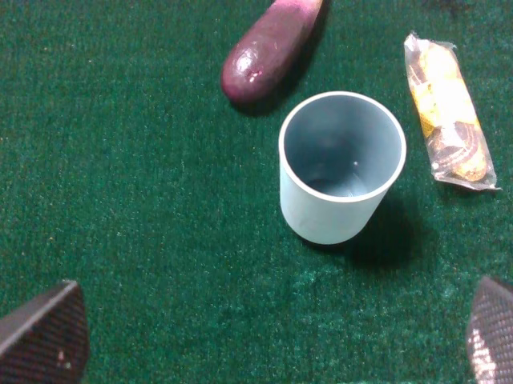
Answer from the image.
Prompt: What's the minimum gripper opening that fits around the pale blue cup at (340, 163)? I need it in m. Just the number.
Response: 0.070

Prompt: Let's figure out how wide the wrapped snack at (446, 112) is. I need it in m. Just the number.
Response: 0.041

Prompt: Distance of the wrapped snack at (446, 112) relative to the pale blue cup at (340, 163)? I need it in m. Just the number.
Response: 0.089

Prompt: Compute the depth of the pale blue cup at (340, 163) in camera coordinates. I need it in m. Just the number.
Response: 0.365

